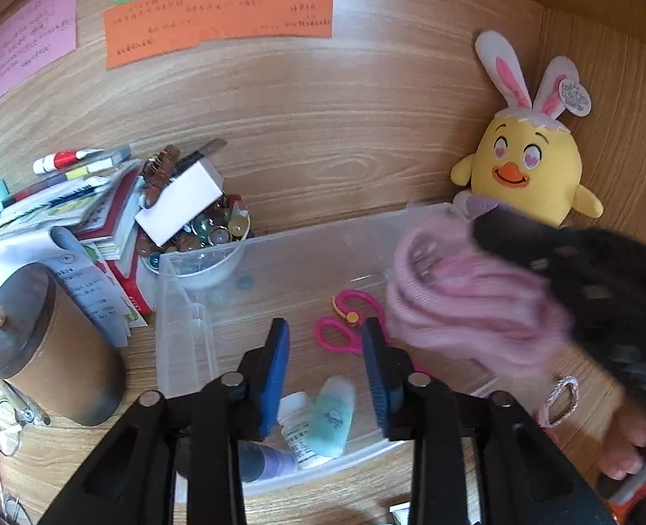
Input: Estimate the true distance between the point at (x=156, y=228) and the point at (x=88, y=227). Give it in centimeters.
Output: 6.2 cm.
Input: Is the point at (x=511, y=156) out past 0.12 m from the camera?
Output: Yes.
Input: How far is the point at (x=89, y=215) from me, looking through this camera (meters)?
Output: 0.141 m.
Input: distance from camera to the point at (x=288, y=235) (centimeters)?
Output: 20.7 cm.
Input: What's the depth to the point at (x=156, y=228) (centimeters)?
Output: 19.6 cm.
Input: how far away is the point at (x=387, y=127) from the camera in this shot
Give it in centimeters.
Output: 28.7 cm.
